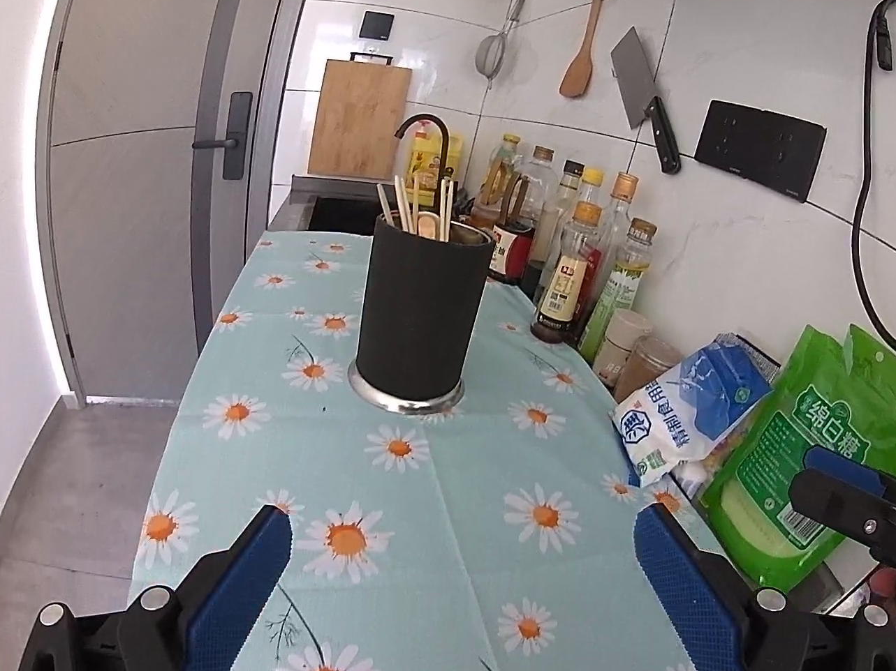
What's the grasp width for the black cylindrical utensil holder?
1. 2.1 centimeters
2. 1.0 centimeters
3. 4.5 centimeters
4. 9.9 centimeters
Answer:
4
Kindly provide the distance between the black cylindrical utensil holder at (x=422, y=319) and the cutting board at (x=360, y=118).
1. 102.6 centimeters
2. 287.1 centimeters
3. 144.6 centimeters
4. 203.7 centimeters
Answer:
1
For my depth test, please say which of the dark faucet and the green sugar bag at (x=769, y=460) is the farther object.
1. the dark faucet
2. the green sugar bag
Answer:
1
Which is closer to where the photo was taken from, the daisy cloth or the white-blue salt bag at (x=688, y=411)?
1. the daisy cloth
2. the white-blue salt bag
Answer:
1
